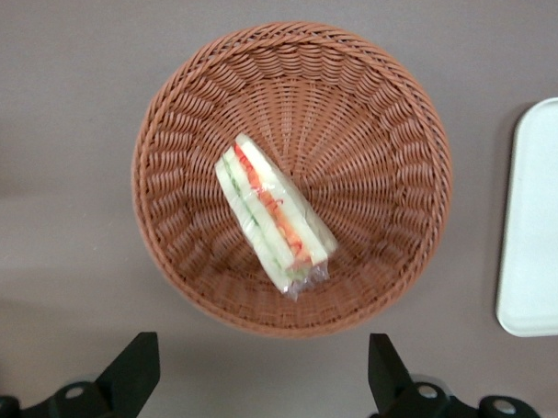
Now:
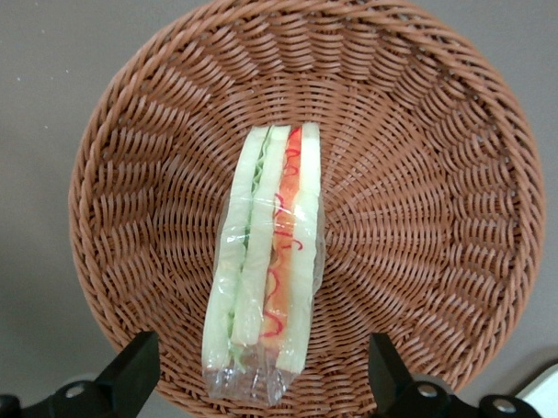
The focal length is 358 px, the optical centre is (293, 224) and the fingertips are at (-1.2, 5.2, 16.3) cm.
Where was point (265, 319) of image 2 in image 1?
[291, 249]
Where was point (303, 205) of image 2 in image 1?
[268, 181]
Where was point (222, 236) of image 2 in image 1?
[243, 228]
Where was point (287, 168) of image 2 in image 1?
[246, 169]
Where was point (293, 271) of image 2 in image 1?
[288, 216]
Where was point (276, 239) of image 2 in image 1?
[269, 208]
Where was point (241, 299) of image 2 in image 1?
[274, 250]
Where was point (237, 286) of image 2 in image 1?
[268, 245]
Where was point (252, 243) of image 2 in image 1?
[259, 220]
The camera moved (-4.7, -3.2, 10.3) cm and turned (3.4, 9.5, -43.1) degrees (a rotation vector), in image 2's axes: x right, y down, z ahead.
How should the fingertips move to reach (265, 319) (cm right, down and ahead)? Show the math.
Match in image 1: (291, 249)
Lens distortion: small
Corrected for the turn = (291, 249) rotated by (-3.4, -9.5, 43.1) degrees = (212, 239)
Shift in y = 239 - 319 = -80 px
Pixels from centre = 239 - 224 = 15 px
Depth = (focal length * move down - pixels from centre * move ahead) / shift = (358 * (-3.2) - 15 * 10.3) / (-80) = (-1145.6 - 154.5) / (-80) = -1300.1 / (-80) = 16.3 cm
Right of the camera = (x - centre x) * depth / focal length = (265 - 293) * 16.3 / 358 = -1.3 cm
Down from the camera = (y - centre y) * depth / focal length = (319 - 224) * 16.3 / 358 = 4.3 cm
Offset = (right, down, depth) - fingertips = (-1.3, 4.3, 16.3) - (-1.2, 5.2, 16.3) = (-0.1, -0.9, 0.0) cm
Between the fingers? yes
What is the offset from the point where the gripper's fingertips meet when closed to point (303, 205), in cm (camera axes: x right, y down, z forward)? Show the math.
Match in image 1: (268, 181)
Lens distortion: small
Corrected for the turn = (268, 181) rotated by (-3.4, -9.5, 43.1) degrees = (242, 173)
Shift in x = 242 - 303 = -61 px
Pixels from centre = 242 - 293 = -51 px
Depth = (focal length * move right - pixels from centre * move ahead) / shift = (358 * (-4.7) - (-51) * 10.3) / (-61) = (-1682.6 - (-525.3)) / (-61) = -1157.3 / (-61) = 19.0 cm
Right of the camera = (x - centre x) * depth / focal length = (303 - 293) * 19.0 / 358 = 0.5 cm
Down from the camera = (y - centre y) * depth / focal length = (205 - 224) * 19.0 / 358 = -1.0 cm
Offset = (right, down, depth) - fingertips = (0.5, -1.0, 19.0) - (-1.2, 5.2, 16.3) = (1.7, -6.2, 2.7) cm
Between the fingers? no
